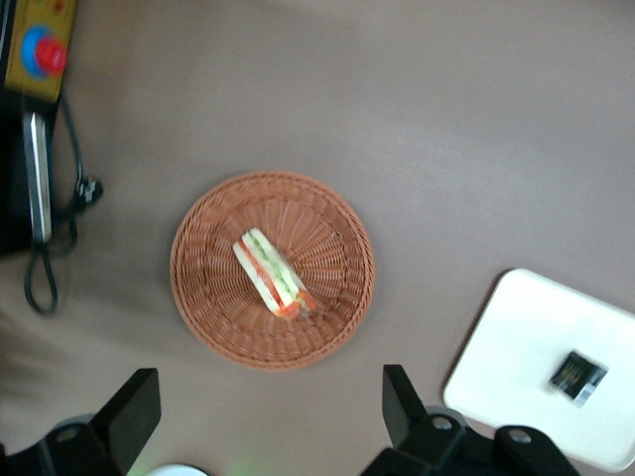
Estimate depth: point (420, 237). Point (420, 237) lies at roughly 24.0 inches from the camera.
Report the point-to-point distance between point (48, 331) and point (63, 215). Point (48, 331) and point (63, 215) sit about 7.6 inches from each other.
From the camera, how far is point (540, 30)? From the lens, point (540, 30) is about 22.3 inches away.
